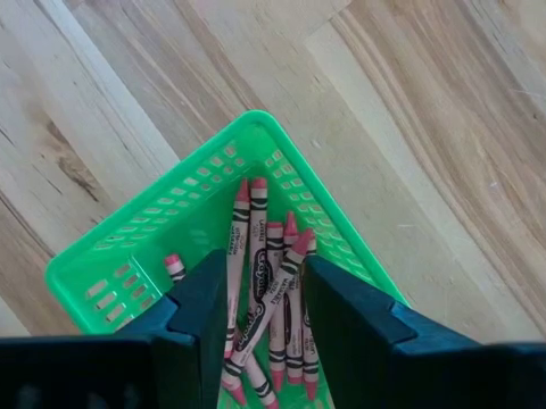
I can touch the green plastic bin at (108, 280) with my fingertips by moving 7 centimeters left, 4 centimeters down and 6 centimeters forward.
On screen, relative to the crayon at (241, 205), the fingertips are lower.
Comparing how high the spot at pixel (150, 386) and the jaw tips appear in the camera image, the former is lower.
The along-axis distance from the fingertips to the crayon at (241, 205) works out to 8 centimeters.
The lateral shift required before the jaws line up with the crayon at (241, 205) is 1 centimeter left.
